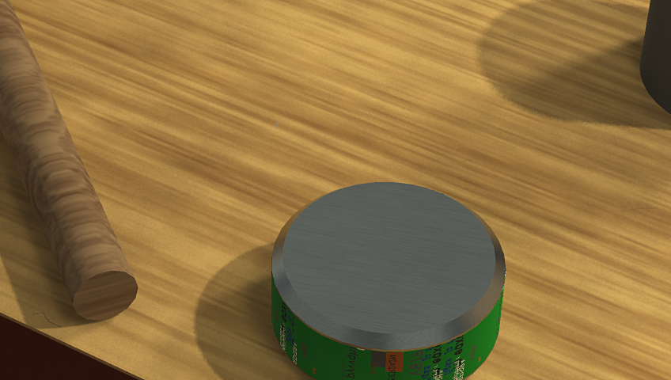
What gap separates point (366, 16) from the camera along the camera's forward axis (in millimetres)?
851

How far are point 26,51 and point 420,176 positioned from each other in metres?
0.171

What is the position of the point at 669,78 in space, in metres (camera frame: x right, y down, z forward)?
(0.139, -0.046, 0.797)

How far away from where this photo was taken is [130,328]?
0.712 meters

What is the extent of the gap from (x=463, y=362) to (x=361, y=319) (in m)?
0.042

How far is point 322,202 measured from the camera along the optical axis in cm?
71.3

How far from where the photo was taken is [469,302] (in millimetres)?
677

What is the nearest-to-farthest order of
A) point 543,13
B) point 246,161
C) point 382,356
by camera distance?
point 382,356 → point 246,161 → point 543,13

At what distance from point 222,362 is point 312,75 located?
0.167 metres

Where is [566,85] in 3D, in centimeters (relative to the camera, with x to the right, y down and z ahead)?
(9.8, -4.5, 81.9)

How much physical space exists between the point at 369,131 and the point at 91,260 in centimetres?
14.8

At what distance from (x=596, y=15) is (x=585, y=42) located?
20 mm

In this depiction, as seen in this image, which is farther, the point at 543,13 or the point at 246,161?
the point at 543,13

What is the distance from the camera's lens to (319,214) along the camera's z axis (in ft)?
2.323

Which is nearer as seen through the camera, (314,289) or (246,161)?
(314,289)

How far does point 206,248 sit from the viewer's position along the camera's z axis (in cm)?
74.4

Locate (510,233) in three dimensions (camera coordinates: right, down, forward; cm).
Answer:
(6.9, 1.7, 75.3)

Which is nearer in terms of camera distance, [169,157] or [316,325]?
[316,325]

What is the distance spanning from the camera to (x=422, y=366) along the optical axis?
2.210ft

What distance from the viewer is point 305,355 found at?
0.685 metres

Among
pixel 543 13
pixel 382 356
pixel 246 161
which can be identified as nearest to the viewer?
pixel 382 356

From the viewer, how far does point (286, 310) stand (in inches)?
26.85

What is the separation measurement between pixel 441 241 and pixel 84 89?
19.3 cm
